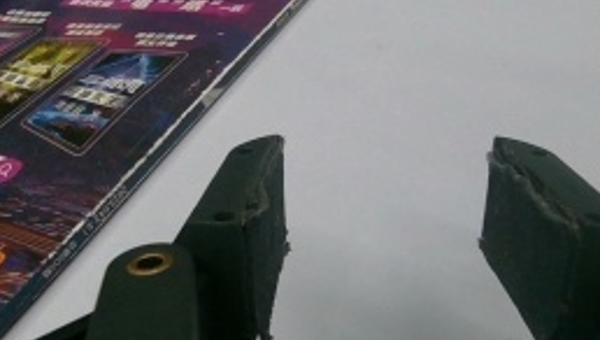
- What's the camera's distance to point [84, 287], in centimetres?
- 16.2cm
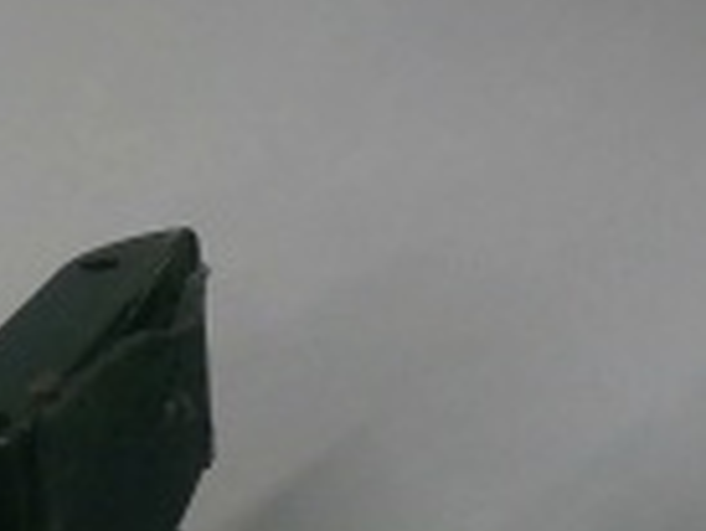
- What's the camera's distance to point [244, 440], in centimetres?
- 12.2cm
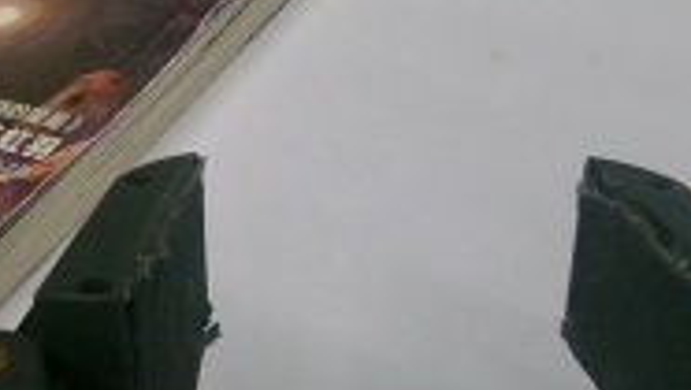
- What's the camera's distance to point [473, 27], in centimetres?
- 23.4cm
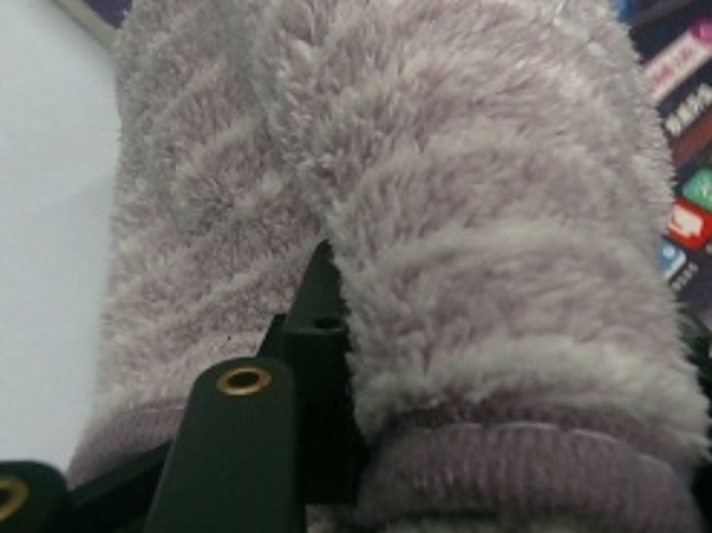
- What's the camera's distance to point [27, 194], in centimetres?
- 18.9cm
